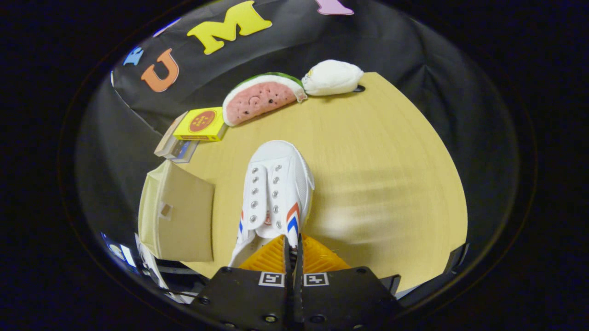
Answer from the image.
Q1. Give the depth of pixel column 207, row 180 relative to the camera.
A. 816 mm B. 405 mm C. 3317 mm D. 1646 mm
A1. B. 405 mm

Q2. Depth to the yellow wooden table at column 386, row 151, please.
A. 279 mm B. 180 mm
A2. A. 279 mm

Q3. Does the white soft toy at column 332, row 77 appear closer to the camera than the yellow book at column 201, row 123 in this picture?
A. No B. Yes
A3. B. Yes

